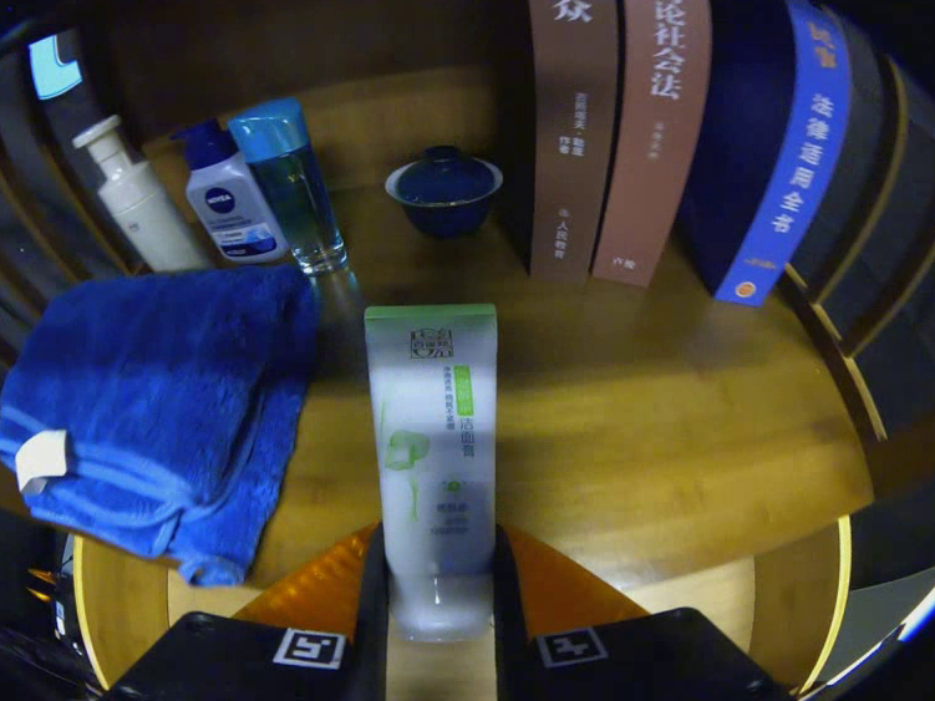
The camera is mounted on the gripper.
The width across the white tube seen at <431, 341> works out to 3 centimeters.
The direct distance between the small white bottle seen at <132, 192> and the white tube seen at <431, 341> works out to 25 centimeters.
